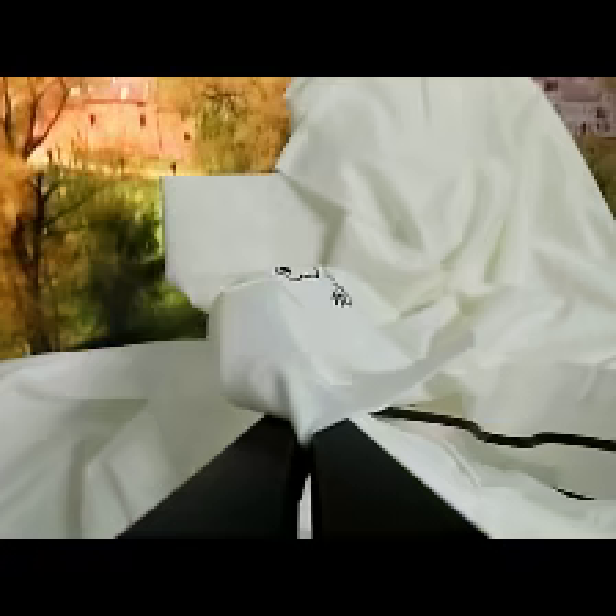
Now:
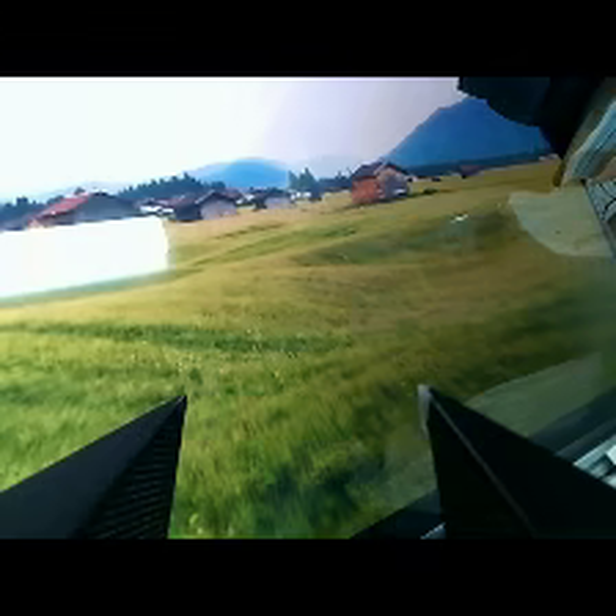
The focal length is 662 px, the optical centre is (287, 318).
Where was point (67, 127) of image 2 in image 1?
out of view
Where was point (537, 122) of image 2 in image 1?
out of view
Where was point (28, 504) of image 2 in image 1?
on the gripper
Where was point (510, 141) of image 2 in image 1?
out of view
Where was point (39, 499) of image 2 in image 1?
on the gripper
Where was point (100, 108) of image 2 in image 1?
out of view
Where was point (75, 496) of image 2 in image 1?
on the gripper
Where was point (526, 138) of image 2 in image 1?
out of view
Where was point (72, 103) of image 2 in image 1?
out of view
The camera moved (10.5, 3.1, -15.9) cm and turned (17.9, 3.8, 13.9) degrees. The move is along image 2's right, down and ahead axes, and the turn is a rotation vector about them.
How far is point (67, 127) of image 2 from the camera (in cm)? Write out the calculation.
Same point in image 1: out of view, so can't triangulate
Depth: about 59.6 cm
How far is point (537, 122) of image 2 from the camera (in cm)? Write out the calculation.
Same point in image 1: out of view, so can't triangulate
Depth: about 108.8 cm
